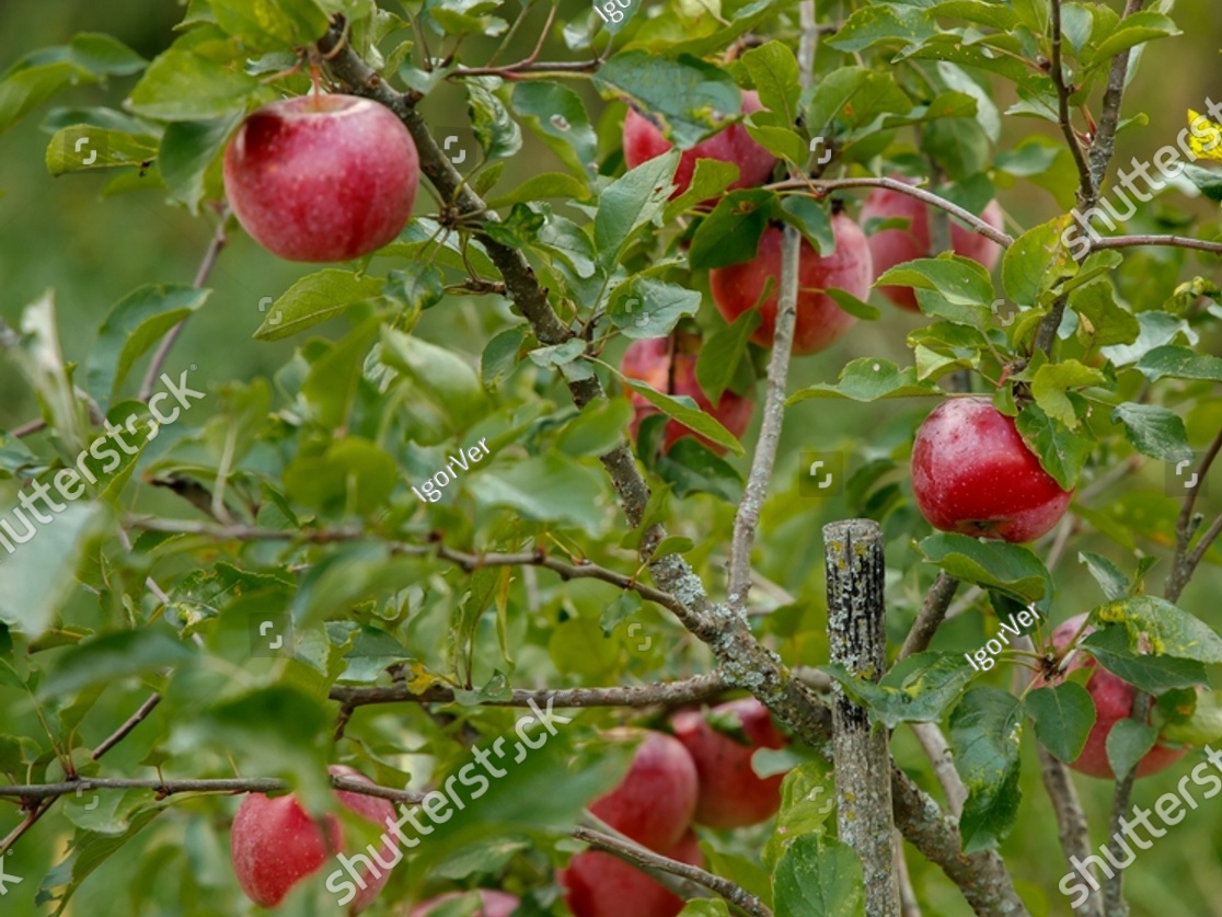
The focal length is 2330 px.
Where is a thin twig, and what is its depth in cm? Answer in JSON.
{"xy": [784, 334], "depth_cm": 107.0}
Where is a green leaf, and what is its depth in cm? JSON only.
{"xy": [821, 913], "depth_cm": 92.7}
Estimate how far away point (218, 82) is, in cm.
83.1
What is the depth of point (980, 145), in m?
1.179
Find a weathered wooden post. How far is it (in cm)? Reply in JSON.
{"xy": [864, 746], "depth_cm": 97.6}
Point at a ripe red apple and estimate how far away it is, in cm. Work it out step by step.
Position in the image: (321, 176)
Opposite edges: (222, 176), (416, 178)
Size in the image = √((416 − 222)² + (178 − 176)²) = 194 px
Physical size ≈ 7.2 cm
Depth = focal length × physical size ÷ size in the image = 2330 × 7.2 ÷ 194 = 86.5 cm
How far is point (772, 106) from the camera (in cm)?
104.8
